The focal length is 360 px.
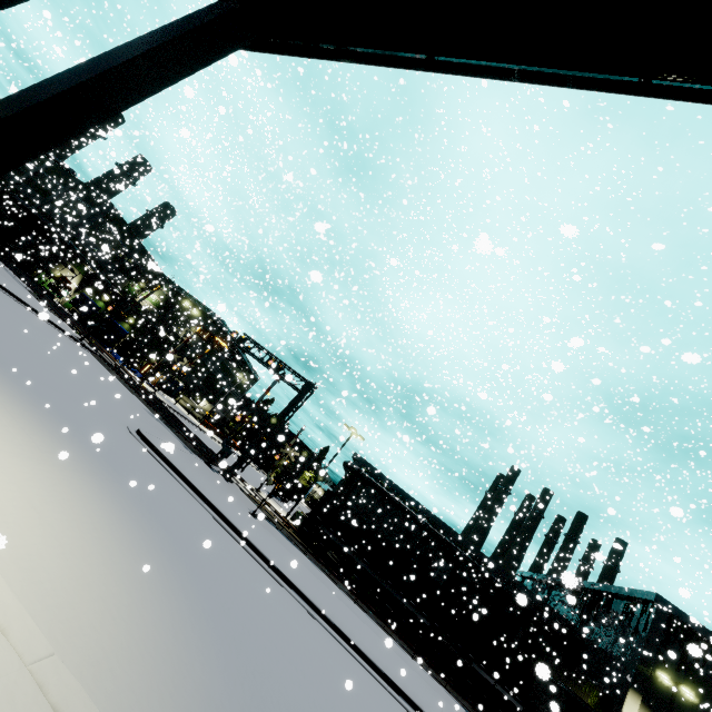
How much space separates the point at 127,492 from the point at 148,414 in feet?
57.8

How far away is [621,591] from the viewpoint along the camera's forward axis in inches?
1383

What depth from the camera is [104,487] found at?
28.0ft

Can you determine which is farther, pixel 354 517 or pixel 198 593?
pixel 354 517

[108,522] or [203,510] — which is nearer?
[108,522]

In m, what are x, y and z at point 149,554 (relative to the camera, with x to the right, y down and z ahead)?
(-4.29, 4.13, 7.40)

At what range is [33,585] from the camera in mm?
4414

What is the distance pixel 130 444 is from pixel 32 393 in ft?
14.2

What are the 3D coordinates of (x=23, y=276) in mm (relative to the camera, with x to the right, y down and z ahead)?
(-37866, -9070, 40594)

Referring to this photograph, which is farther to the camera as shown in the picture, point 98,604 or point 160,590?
point 160,590

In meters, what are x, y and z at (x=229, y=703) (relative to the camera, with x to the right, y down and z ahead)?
(-1.88, 5.18, 5.30)

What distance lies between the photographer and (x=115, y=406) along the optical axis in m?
18.2

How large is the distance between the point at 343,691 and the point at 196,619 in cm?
503

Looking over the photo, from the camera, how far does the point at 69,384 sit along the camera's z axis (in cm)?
1488

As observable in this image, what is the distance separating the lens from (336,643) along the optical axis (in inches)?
474

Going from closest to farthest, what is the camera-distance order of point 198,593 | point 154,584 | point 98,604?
point 98,604 < point 154,584 < point 198,593

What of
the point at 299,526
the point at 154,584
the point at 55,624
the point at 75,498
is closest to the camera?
the point at 55,624

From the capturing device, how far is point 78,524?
6.35 meters

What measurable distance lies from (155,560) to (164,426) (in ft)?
67.5

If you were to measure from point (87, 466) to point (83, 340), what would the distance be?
28347 millimetres

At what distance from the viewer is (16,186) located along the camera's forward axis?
180ft

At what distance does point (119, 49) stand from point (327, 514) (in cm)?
2988

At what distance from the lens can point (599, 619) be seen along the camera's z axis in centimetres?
3734
